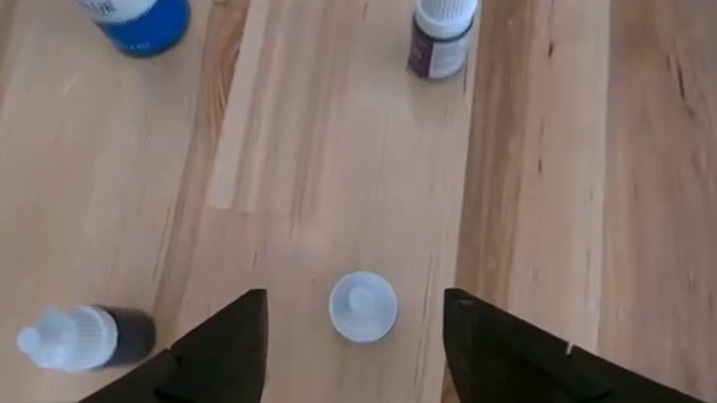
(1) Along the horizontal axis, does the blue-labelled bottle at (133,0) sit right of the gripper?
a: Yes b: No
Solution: b
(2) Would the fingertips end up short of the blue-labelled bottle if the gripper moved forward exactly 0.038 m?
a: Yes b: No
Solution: a
